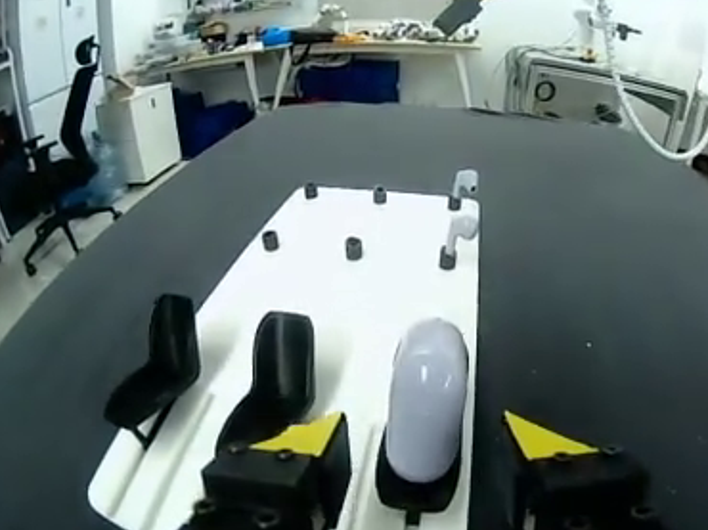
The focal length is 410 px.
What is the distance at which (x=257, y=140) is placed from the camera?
1.726 feet

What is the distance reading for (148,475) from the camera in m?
0.142

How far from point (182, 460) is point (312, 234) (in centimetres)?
18.3

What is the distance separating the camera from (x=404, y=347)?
12.7 cm

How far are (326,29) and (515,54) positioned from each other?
4.084 feet

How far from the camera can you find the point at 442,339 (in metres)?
0.124

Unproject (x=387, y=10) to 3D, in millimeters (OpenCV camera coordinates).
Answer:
(162, -1835, 2501)

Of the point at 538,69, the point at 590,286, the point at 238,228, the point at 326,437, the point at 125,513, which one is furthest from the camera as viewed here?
the point at 538,69

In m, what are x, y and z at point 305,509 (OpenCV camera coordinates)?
(-0.012, 0.050, 0.072)

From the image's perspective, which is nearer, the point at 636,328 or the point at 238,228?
the point at 636,328

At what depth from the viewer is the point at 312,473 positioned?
0.260ft

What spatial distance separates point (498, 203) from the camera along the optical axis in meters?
0.337

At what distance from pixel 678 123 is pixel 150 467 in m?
2.749

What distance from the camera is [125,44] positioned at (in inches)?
104.85

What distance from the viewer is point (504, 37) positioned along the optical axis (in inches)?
95.62

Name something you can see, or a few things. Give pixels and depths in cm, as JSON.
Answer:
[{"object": "white board", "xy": [364, 272], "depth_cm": 25.1}, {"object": "empty black stand", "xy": [280, 362], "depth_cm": 15.4}, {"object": "pale grey earbud case", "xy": [425, 391], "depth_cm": 11.3}]

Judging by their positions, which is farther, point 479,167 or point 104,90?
point 104,90

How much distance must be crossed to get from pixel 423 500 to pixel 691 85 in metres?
2.977
